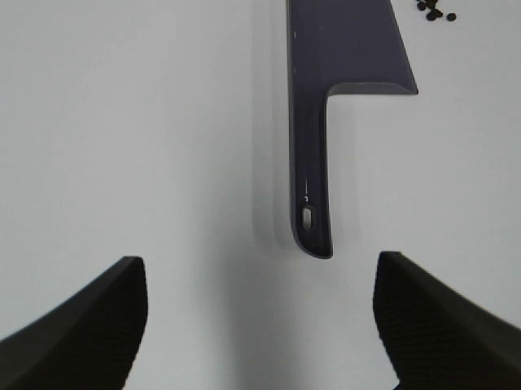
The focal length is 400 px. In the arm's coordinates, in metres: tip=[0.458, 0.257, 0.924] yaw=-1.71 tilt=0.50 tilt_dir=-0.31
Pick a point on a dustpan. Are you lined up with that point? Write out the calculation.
Dustpan: at (313, 162)
Spot straight below the gripper: (230, 250)
Offset right in the picture ≈ 0.062 m
Offset up in the picture ≈ 0.066 m
Picture right, in the arm's axes = (cos(yaw), sin(yaw)) = (cos(-1.71), sin(-1.71)) = (-0.139, -0.990)
Picture up, in the arm's axes = (-sin(yaw), cos(yaw)) = (0.990, -0.139)
Move = offset right × picture right + offset up × picture up = 0.062 × (-0.139, -0.990) + 0.066 × (0.990, -0.139) = (0.057, -0.071) m
Target = tip + move = (0.458, 0.257) + (0.057, -0.071) = (0.515, 0.186) m
Distance to move = √(0.057² + (-0.071)²) = 0.091 m
Lined up (within 0.02 m)? 0.091 ≥ 0.02, so no
